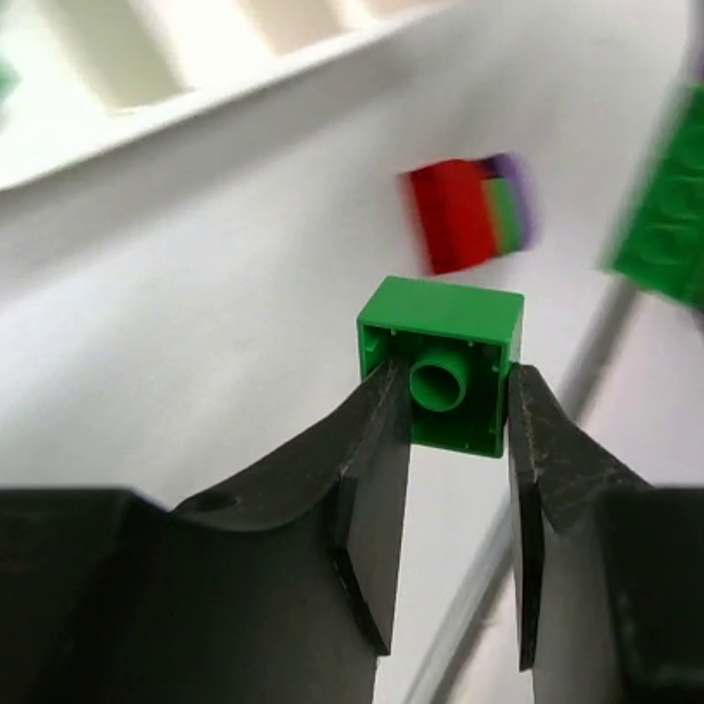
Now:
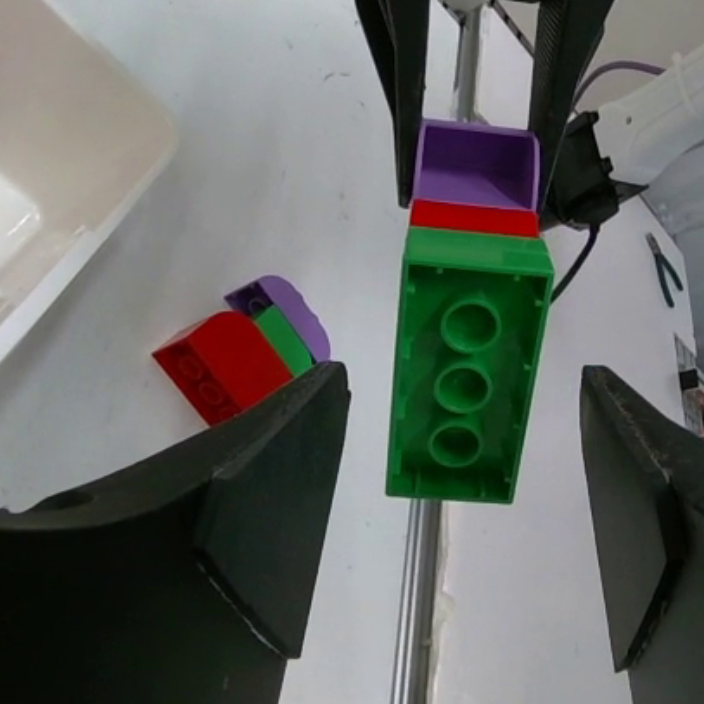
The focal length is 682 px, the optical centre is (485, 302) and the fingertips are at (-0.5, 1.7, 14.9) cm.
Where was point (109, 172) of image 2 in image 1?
out of view
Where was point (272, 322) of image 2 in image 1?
[495, 191]
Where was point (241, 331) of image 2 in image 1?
[473, 182]
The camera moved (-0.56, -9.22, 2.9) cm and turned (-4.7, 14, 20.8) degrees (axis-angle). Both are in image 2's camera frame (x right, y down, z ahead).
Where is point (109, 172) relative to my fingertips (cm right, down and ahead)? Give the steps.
Same point in image 1: out of view, so can't triangulate
Depth: about 27.7 cm
Right of the camera: about -15.4 cm
Down from the camera: about -5.4 cm
From the fingertips = (right, down, depth) - fingertips = (-15.4, -5.4, 27.7) - (-0.5, 1.7, 14.9) = (-14.9, -7.1, 12.8) cm
Would closing now pinch that exact spot? no
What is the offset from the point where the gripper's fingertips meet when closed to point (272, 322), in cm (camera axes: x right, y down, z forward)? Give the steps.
Same point in image 1: (495, 191)
Lens distortion: small
Without the rotation = (495, 191) rotated by (4.7, -14, -20.8) degrees = (275, 164)
Parallax in y = 164 - 322 = -158 px
Pixels from centre = 164 - 302 = -138 px
Depth = (focal length * move down - pixels from centre * move ahead) / parallax = (682 * (-9.22) - (-138) * 2.9) / (-158) = (-6288.04 - (-400.2)) / (-158) = -5887.84 / (-158) = 37.3 cm
Right of the camera = (x - centre x) * depth / focal length = (272 - 485) * 37.3 / 682 = -11.6 cm
Down from the camera = (y - centre y) * depth / focal length = (322 - 302) * 37.3 / 682 = 1.1 cm
From the fingertips = (right, down, depth) - fingertips = (-11.6, 1.1, 37.3) - (-0.5, 1.7, 14.9) = (-11.1, -0.6, 22.4) cm
Would closing now pinch that exact spot? no
